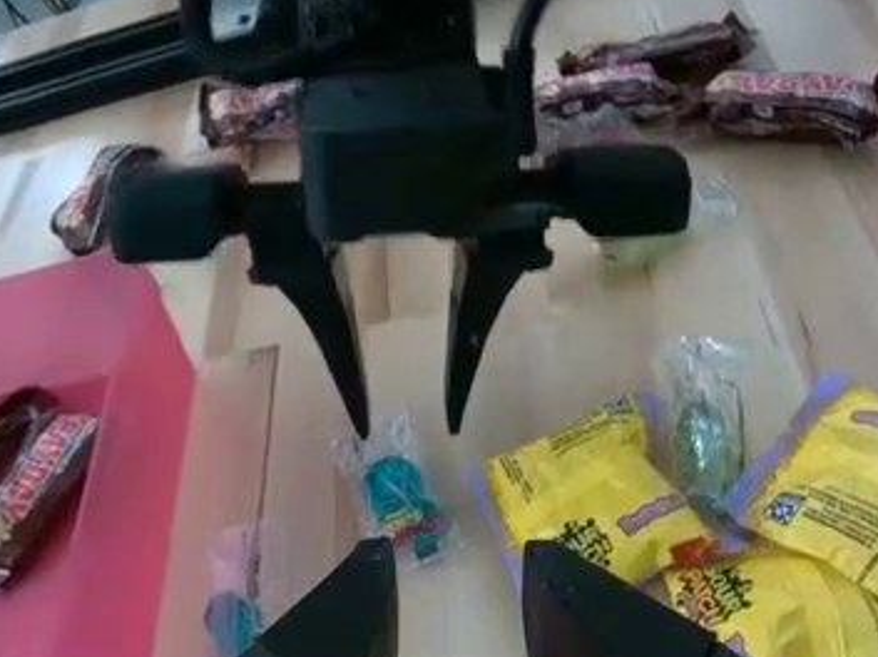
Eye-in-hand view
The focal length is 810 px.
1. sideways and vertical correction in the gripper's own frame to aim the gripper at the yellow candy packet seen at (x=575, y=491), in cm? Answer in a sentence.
To center the yellow candy packet seen at (x=575, y=491) on the tool axis, the gripper moves 5.6 cm to the right and 6.2 cm down.
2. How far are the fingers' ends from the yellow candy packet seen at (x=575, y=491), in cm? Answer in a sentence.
Measured at the fingertips, my distance to the yellow candy packet seen at (x=575, y=491) is 18.6 cm.
